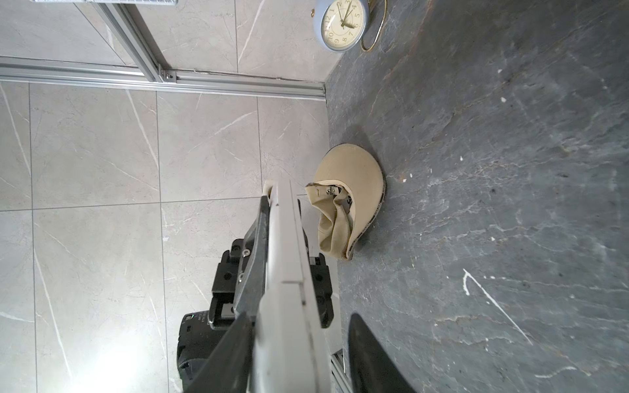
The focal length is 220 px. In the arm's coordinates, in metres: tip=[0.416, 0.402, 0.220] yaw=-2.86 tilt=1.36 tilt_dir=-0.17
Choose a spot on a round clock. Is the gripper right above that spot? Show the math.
Round clock: at (341, 17)
Going straight down, the gripper lands at: (605, 277)
Gap right in the picture: about -0.231 m
Gap up in the picture: about 0.305 m
Picture right, in the arm's axes = (cos(yaw), sin(yaw)) = (cos(-2.86), sin(-2.86)) = (-0.961, -0.278)
Picture up, in the arm's axes = (-sin(yaw), cos(yaw)) = (0.278, -0.961)
Move = gap right * picture right + gap up * picture up = -0.231 * (-0.961, -0.278) + 0.305 * (0.278, -0.961) = (0.307, -0.229) m
Goal = tip + move = (0.416, 0.402) + (0.307, -0.229) = (0.723, 0.173) m
Length of the move = sqrt(0.307^2 + (-0.229)^2) = 0.383 m
Lined up (within 0.02 m)? 0.383 >= 0.02, so no
